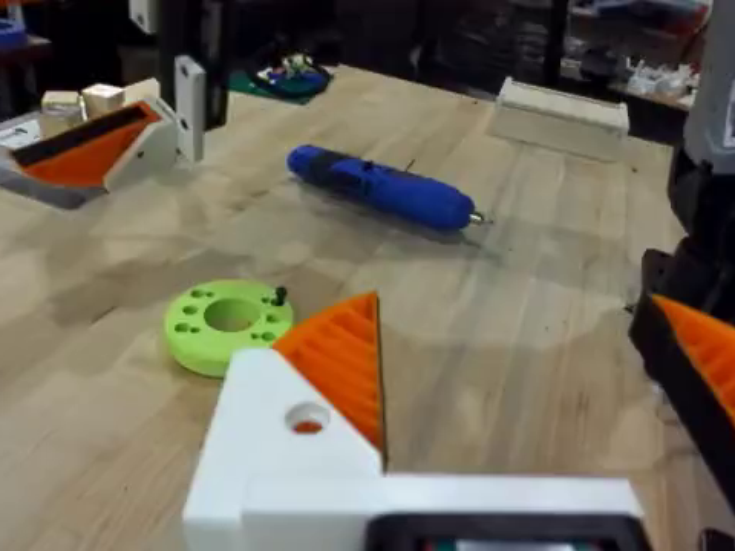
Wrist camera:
Q: need distance the surface at (118,403) to the surface at (212,337)
A. 3 cm
B. 7 cm
A: B
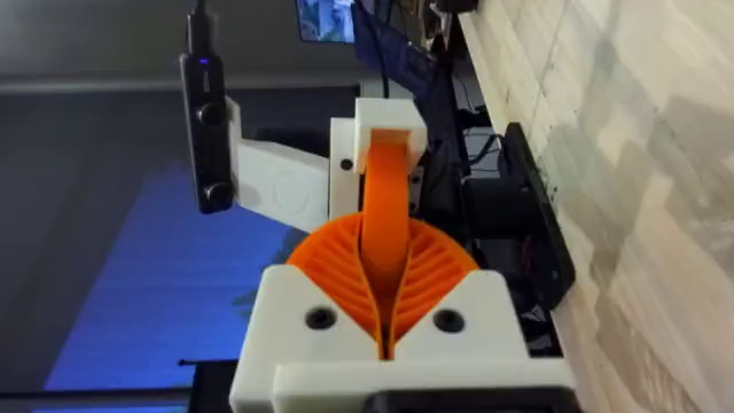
Q: need distance the surface at (274,38) to the surface at (176,339)
A. 52 cm
B. 549 cm
C. 250 cm
D. 114 cm
A: C
